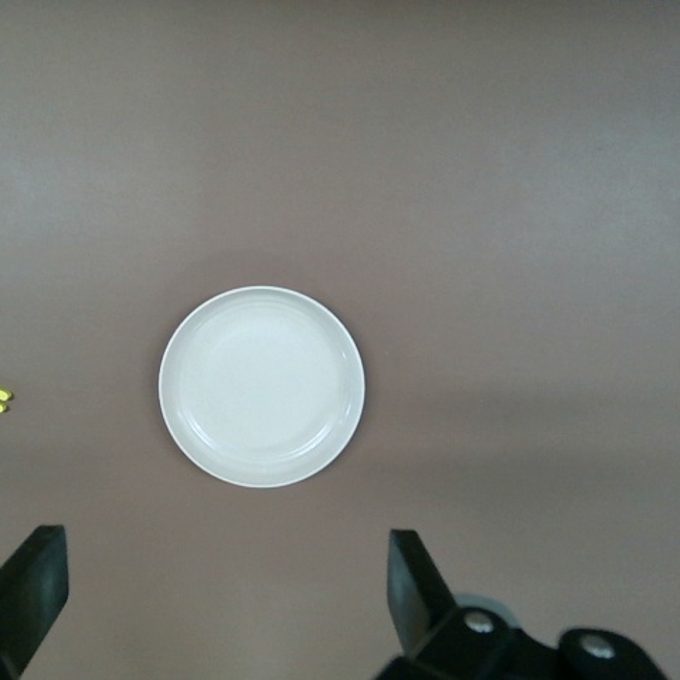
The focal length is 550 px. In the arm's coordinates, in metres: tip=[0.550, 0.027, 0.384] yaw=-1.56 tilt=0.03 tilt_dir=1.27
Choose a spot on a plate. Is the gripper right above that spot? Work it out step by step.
Plate: at (259, 378)
Where the gripper would land: (264, 361)
Error right in the picture ≈ -0.005 m
Error up in the picture ≈ -0.018 m
Picture right, in the arm's axes = (cos(yaw), sin(yaw)) = (cos(-1.56), sin(-1.56)) = (0.011, -1.000)
Picture up, in the arm's axes = (-sin(yaw), cos(yaw)) = (1.000, 0.011)
Move = error right · picture right + error up · picture up = -0.005 · (0.011, -1.000) + (-0.018) · (1.000, 0.011) = (-0.018, 0.005) m
New position = tip + move = (0.550, 0.027) + (-0.018, 0.005) = (0.532, 0.032) m
Length of the move = √((-0.018)² + 0.005²) = 0.019 m
Lined up (within 0.02 m)? 0.019 < 0.02, so yes
